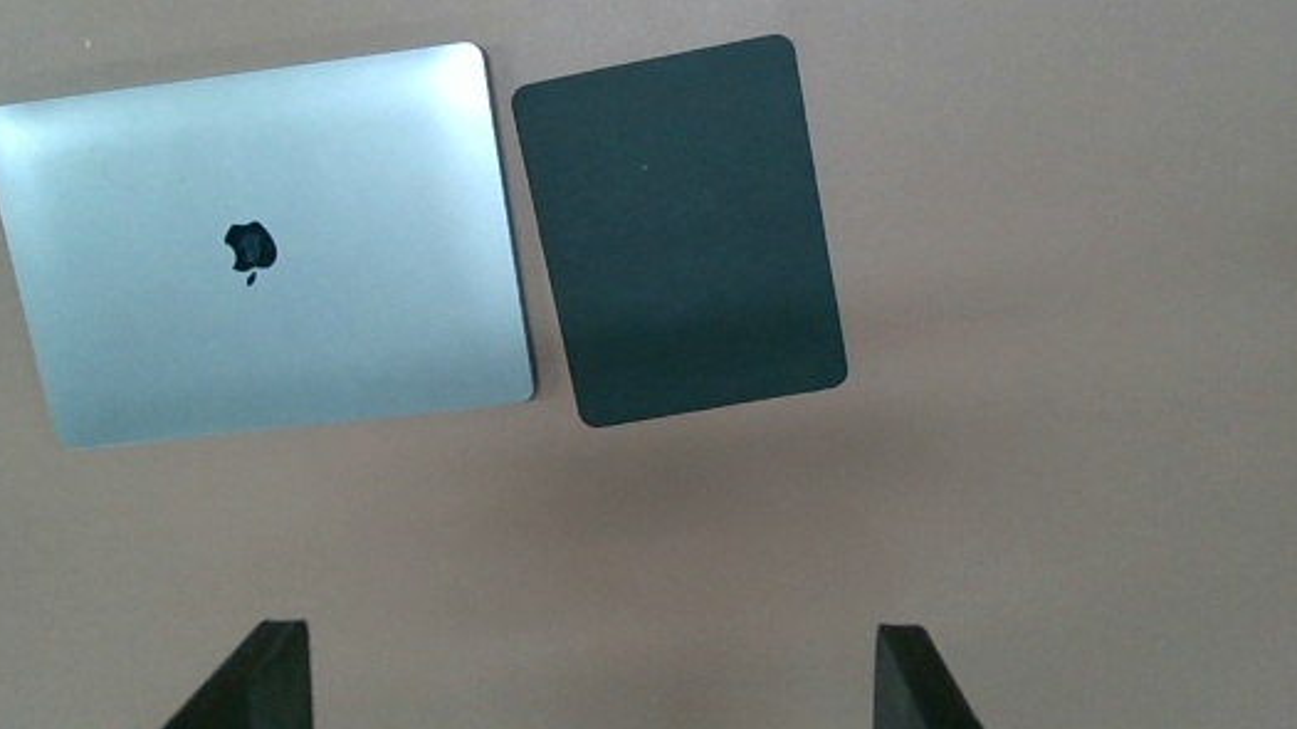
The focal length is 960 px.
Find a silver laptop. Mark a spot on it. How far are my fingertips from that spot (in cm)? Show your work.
Where the fingertips would meet: pixel (594, 647), depth ≈ 16.4 cm
Silver laptop: pixel (270, 248), depth ≈ 55.9 cm
Ahead = object depth - fingertip depth = 55.9 - 16.4 = 39.5 cm
Right of the fingertips ≈ -21.5 cm
Down from the fingertips ≈ -8.4 cm
Total distance = √(ahead² + right² + down²) = √(39.5² + (-21.5)² + (-8.4)²) = 45.7 cm
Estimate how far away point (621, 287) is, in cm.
56.1
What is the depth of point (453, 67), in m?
0.54
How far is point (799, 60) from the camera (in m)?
0.53
